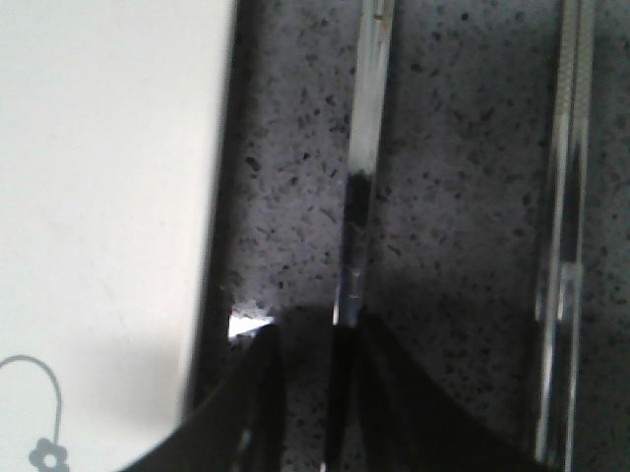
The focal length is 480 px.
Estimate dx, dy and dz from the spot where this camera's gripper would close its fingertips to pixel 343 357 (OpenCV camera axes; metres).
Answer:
(0.005, 0.003, 0.009)

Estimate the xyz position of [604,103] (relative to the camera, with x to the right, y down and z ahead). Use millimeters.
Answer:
(72, -30, 119)

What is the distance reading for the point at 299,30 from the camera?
0.419 feet

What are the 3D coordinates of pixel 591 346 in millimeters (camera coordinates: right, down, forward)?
(68, 30, 119)

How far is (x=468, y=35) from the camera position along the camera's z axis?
0.404 feet

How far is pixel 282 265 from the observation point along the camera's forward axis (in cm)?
12.8

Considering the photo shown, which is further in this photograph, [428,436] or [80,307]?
[80,307]

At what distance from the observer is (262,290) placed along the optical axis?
0.421 ft

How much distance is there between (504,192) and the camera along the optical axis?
12.2cm

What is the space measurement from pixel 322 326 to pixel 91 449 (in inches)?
2.80

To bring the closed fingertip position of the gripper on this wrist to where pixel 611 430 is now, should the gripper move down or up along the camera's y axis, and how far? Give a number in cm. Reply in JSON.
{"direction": "down", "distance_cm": 1.8}

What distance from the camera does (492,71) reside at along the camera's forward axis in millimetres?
122

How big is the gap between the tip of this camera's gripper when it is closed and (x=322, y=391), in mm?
15

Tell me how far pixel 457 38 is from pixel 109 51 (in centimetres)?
9.2

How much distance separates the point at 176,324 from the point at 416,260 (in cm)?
6.5

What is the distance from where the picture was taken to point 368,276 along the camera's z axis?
0.411ft

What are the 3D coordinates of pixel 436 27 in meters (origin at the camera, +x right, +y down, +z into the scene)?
(0.032, -0.050, 0.124)

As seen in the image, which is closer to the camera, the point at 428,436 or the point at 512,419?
the point at 428,436

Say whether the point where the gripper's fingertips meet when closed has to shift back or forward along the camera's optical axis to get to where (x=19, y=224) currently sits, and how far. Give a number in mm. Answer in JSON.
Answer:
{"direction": "forward", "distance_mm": 18}

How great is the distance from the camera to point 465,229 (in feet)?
0.403

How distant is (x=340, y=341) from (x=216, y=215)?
4.6cm

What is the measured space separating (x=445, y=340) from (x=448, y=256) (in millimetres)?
21

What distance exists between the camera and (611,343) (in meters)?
0.119

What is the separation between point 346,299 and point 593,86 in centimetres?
8.0
